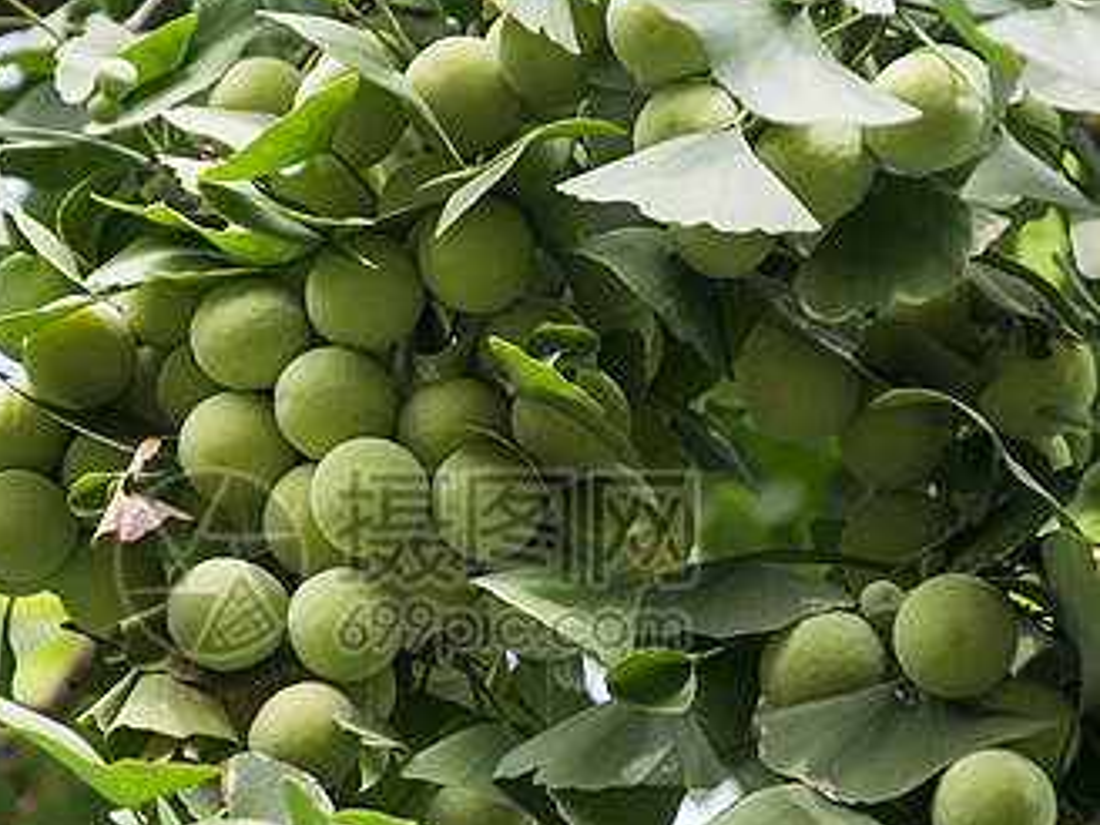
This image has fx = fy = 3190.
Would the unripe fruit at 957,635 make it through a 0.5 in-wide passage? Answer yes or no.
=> no
